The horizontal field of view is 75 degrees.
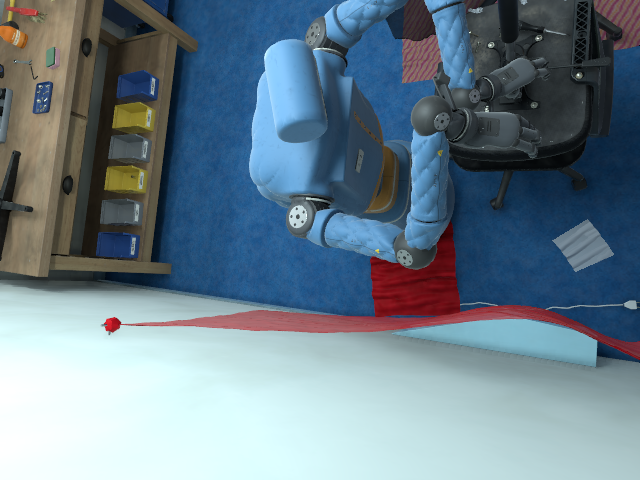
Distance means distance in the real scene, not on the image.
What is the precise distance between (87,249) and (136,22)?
5.470ft

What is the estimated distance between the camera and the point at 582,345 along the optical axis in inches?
57.96

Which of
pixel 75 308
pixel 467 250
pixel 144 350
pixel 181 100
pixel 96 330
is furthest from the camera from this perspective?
pixel 181 100

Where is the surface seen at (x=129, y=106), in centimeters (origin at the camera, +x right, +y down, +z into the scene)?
(-121.5, -85.2, 267.3)

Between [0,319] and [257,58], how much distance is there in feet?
6.76

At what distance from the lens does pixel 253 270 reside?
8.296ft

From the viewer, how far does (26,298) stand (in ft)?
5.96

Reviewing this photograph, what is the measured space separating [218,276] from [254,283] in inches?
11.01

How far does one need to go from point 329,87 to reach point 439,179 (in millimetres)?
454

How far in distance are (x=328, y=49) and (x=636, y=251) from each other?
1.50m

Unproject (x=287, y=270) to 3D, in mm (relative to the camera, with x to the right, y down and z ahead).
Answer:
(-188, 176, 2423)

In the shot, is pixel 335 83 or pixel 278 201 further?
pixel 278 201

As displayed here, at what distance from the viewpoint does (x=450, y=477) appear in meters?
0.54

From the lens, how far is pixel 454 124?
73.4 centimetres

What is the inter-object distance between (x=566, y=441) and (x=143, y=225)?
2501 mm

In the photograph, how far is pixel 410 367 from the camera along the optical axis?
1.17 meters

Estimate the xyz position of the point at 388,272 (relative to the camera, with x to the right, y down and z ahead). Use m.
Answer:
(0.352, 0.167, 2.150)

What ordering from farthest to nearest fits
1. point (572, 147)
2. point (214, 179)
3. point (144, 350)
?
point (214, 179), point (572, 147), point (144, 350)

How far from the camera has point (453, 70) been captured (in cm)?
96.4

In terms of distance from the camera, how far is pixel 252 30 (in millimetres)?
2725

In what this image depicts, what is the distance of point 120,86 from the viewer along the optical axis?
2.71 metres

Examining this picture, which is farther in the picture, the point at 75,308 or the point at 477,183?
the point at 477,183

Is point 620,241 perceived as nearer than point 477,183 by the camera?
Yes
